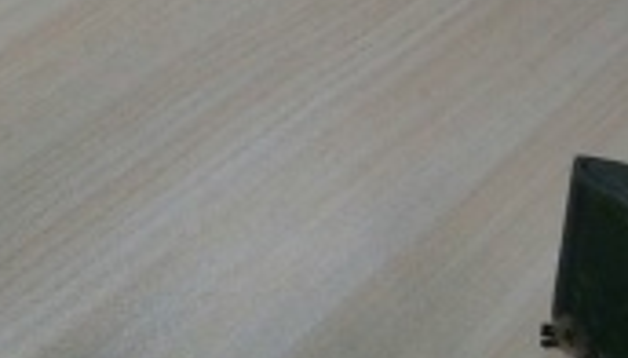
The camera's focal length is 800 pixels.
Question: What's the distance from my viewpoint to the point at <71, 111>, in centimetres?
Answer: About 14.2 cm

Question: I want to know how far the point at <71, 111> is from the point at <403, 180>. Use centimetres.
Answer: About 6.2 cm

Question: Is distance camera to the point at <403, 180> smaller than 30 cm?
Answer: Yes

